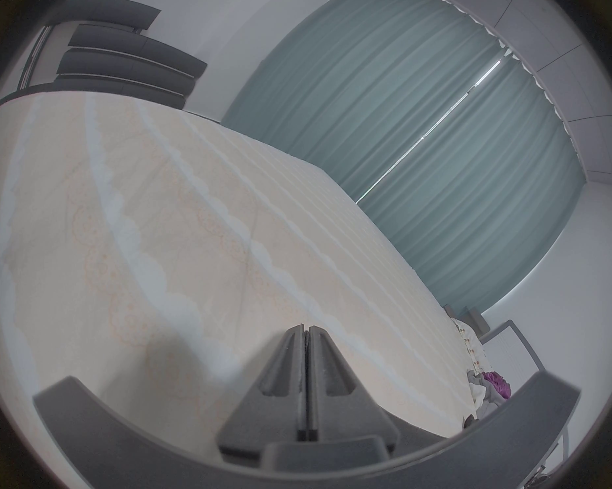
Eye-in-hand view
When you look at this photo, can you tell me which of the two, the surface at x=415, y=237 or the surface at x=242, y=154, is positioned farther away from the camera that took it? The surface at x=415, y=237.
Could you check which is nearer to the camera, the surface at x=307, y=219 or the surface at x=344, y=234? The surface at x=307, y=219.
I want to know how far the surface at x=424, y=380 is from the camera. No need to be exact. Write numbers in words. One hundred sixty-eight millimetres.
